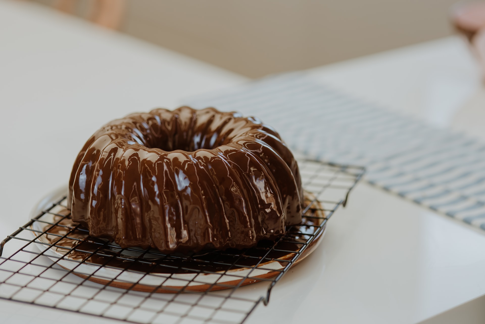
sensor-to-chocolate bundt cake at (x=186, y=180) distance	77.8cm
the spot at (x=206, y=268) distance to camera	78.1cm
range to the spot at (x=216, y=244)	78.7cm
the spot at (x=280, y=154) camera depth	87.1cm
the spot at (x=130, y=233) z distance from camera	78.3cm
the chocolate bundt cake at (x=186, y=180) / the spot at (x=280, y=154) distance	13.7cm
